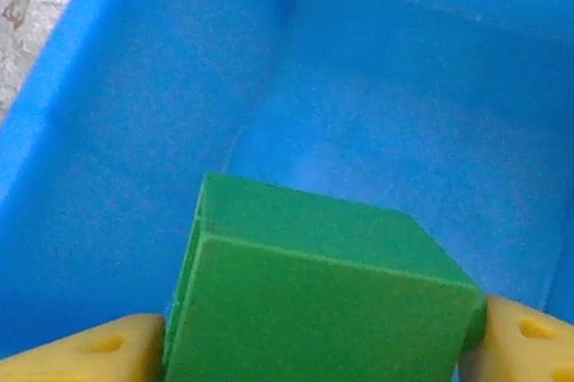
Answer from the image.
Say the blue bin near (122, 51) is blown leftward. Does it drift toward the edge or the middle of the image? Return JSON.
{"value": "the edge"}
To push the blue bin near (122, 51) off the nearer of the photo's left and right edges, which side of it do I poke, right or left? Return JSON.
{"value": "right"}
